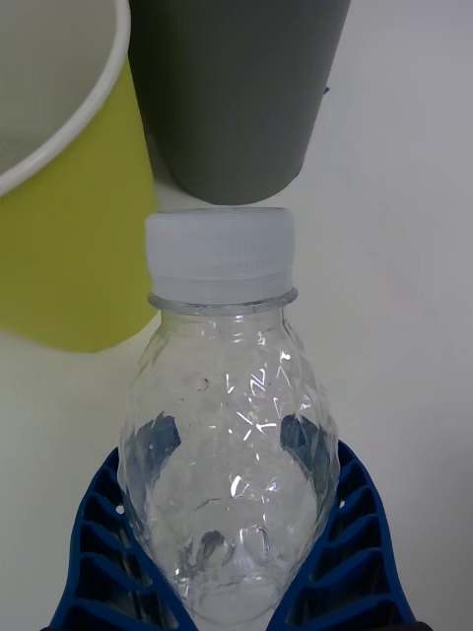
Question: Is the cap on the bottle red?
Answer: No, the cap is white.

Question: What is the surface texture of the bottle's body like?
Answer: Bumpy and dimpled

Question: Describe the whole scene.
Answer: Blue ribbed gripper fingers hold a clear plastic bottle with a white cap above a pale surface. Beyond it stand a yellow-green container with a white rim, on the left, and a dark grey tapered container.

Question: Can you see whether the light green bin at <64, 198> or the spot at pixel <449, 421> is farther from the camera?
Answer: spot at pixel <449, 421>

